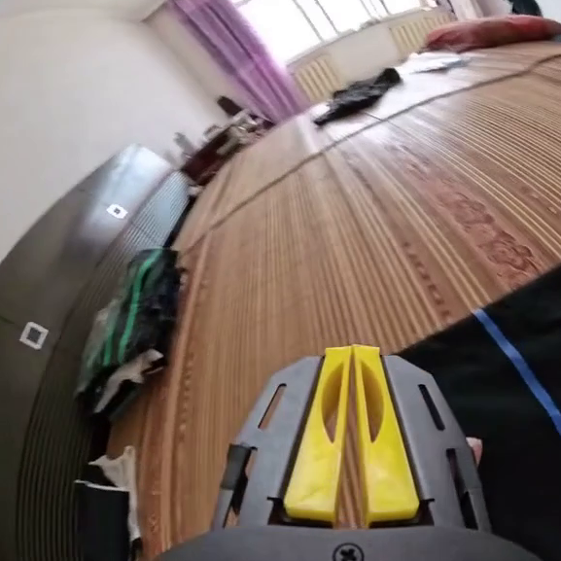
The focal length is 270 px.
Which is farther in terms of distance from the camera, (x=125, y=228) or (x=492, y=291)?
(x=125, y=228)

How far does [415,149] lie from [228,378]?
76.3 cm

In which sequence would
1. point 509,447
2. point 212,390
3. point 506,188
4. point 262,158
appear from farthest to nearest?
1. point 262,158
2. point 212,390
3. point 506,188
4. point 509,447

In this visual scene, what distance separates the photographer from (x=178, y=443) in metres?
0.55

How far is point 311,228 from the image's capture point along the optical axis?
719mm

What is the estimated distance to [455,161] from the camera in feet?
1.81

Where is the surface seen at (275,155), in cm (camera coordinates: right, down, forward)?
(-5.0, -68.1, 147.1)

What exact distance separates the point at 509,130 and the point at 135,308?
1150 mm

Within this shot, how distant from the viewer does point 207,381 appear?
0.61 meters

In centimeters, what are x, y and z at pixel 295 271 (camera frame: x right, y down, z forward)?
(3.2, -2.1, 64.4)

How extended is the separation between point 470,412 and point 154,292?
0.87 meters

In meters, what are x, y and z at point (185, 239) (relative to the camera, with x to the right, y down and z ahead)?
(-0.529, -0.237, 1.534)

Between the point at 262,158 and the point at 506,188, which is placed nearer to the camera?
the point at 506,188

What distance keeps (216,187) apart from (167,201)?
52.3 cm

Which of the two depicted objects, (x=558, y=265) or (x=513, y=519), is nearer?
(x=513, y=519)

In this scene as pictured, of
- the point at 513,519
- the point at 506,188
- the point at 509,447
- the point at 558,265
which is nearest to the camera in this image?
the point at 513,519

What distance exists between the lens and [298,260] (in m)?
0.67

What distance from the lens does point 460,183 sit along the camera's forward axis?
1.632 ft

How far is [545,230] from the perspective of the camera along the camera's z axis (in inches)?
12.16

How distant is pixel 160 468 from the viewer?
0.54m

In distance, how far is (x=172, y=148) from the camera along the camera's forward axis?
2707 mm

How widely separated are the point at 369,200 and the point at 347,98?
108.2 cm

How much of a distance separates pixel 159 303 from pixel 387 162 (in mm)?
775
